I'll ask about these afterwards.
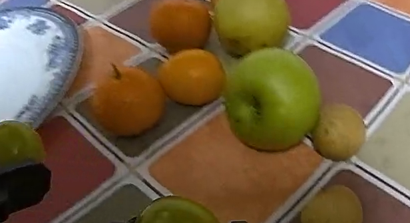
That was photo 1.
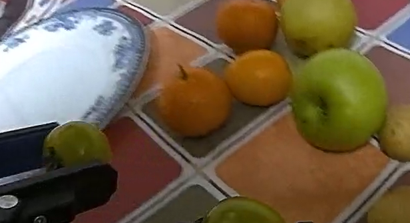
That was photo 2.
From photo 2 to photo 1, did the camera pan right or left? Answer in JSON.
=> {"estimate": "right"}
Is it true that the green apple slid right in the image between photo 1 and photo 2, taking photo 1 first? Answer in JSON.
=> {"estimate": "yes"}
